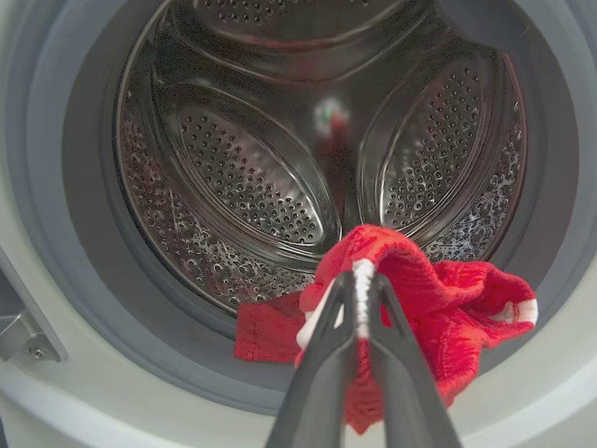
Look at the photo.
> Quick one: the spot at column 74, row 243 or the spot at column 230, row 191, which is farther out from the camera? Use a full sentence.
Depth comparison of the spot at column 230, row 191 and the spot at column 74, row 243: the farther is the spot at column 230, row 191.
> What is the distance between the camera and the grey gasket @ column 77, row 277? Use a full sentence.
In camera coordinates, the grey gasket @ column 77, row 277 has a depth of 21.6 cm.
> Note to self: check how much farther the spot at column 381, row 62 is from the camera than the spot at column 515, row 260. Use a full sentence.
The spot at column 381, row 62 sits deeper in the scene than the spot at column 515, row 260, by 21.0 cm.
